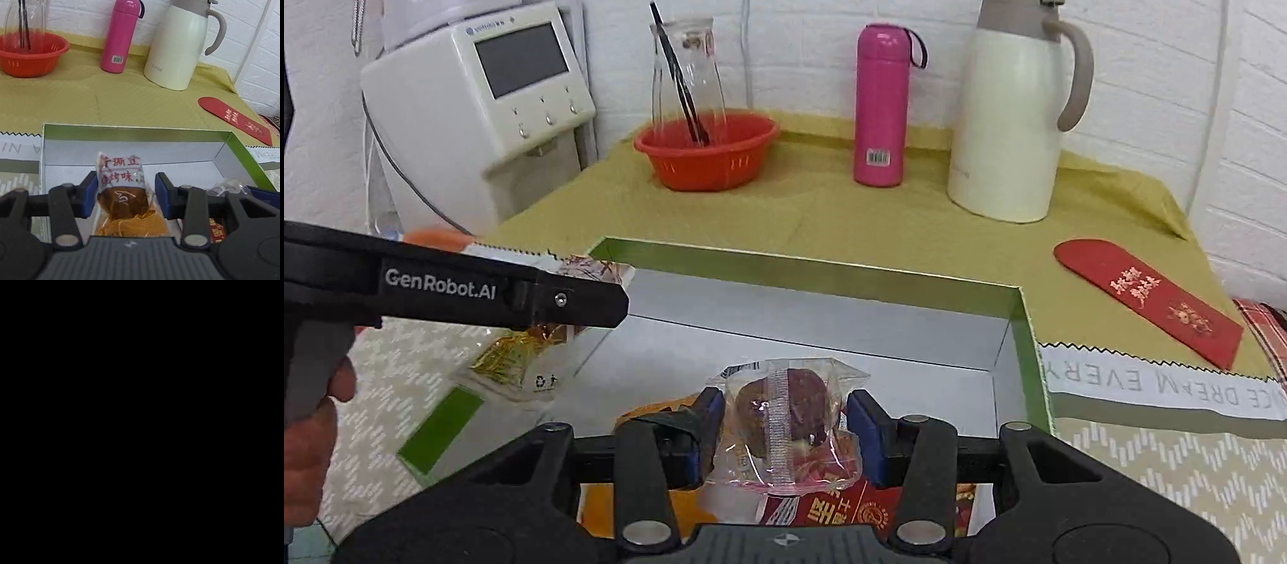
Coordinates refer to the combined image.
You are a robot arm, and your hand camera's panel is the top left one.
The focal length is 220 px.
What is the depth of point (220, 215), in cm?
9.1
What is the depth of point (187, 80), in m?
0.56
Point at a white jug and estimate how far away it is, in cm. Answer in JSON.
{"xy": [180, 40], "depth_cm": 49.5}
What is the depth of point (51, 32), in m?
0.51
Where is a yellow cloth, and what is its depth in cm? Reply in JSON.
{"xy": [37, 95], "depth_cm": 37.5}
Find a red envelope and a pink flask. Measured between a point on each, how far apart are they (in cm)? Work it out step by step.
Red envelope: at (235, 117), depth: about 53.1 cm
Pink flask: at (122, 34), depth: about 49.3 cm
Gap across the image: about 35.1 cm
Depth gap = 53.1 - 49.3 = 3.8 cm
Total distance = sqrt(gap across the image^2 + depth gap^2) = sqrt(35.1^2 + 3.8^2) = 35.3 cm
